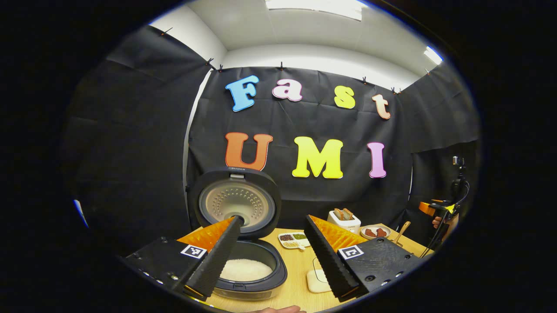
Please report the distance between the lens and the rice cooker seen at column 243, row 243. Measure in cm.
29.8 centimeters
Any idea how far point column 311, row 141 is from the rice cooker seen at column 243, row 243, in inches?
28.4 inches
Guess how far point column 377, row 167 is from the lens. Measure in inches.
30.4 inches
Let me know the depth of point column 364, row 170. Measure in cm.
78.9 centimeters
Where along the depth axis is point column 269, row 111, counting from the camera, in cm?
85.4 centimeters
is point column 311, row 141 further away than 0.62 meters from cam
yes
